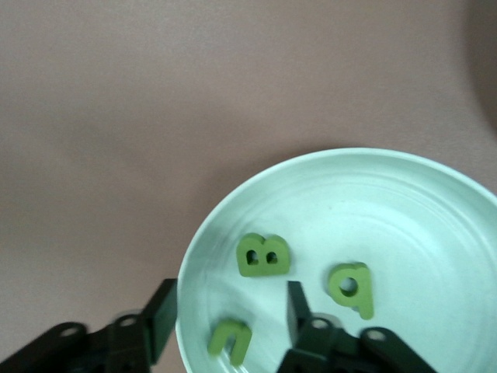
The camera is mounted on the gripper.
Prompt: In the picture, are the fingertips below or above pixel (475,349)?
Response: above

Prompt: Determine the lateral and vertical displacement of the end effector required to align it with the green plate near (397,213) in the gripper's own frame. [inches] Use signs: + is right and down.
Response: 3.6, -1.9

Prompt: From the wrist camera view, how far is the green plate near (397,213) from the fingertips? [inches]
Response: 4.1

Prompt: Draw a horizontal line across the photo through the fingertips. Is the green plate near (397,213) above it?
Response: yes

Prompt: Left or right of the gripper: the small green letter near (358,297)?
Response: right

